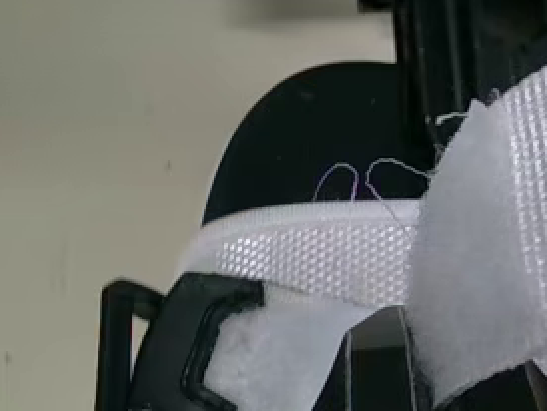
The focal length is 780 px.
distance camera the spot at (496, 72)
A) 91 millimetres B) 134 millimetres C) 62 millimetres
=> B)
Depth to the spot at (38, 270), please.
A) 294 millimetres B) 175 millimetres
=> B)
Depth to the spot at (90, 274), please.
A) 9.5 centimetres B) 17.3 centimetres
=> B)
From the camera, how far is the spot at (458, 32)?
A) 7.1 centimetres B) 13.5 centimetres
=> B)
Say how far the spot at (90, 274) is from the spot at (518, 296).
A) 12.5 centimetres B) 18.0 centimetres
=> A)
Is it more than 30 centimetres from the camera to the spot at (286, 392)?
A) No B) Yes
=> A)
